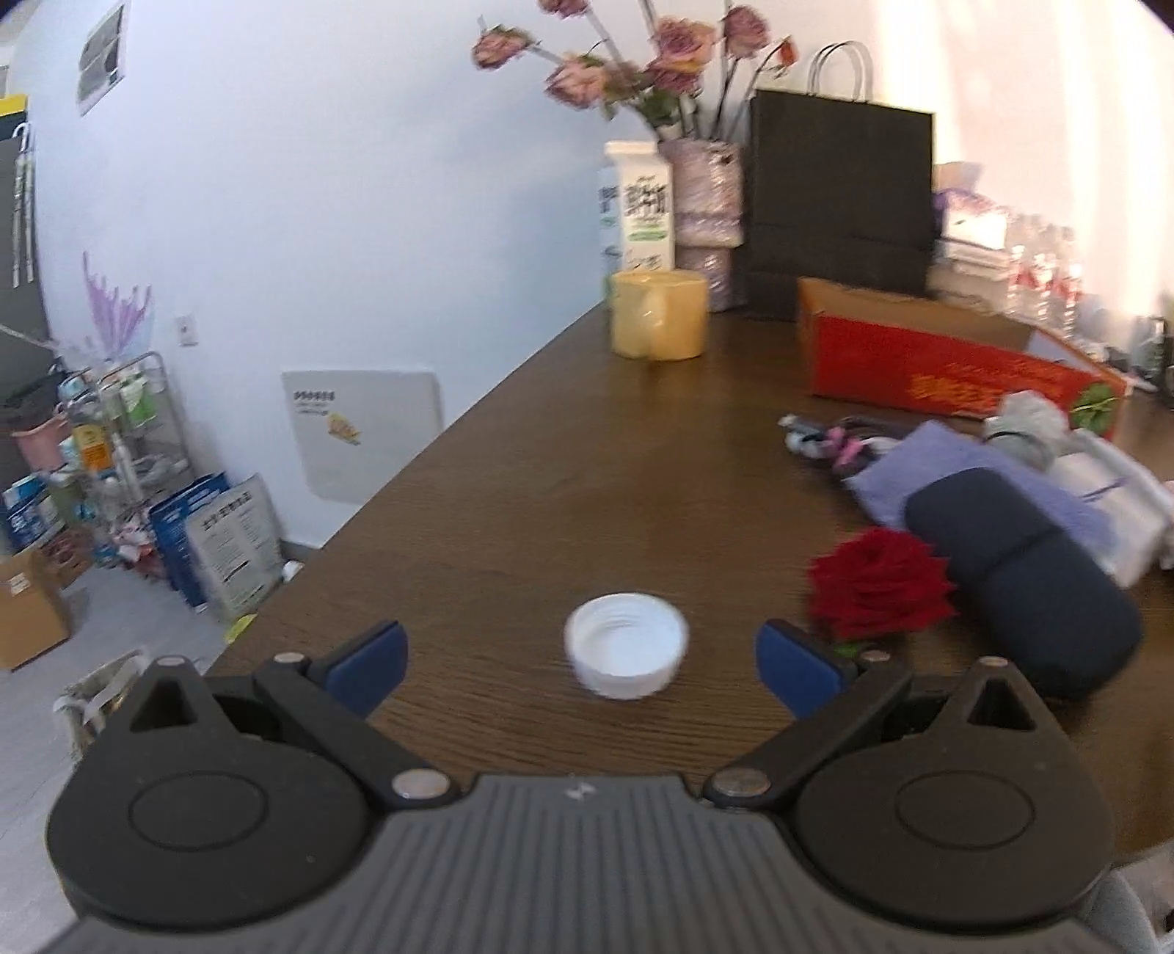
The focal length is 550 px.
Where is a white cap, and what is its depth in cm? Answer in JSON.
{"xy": [626, 654], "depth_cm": 18.2}
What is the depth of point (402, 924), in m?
0.04
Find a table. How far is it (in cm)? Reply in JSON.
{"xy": [558, 485], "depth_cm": 31.4}
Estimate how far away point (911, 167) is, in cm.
52.6
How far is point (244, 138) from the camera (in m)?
0.85
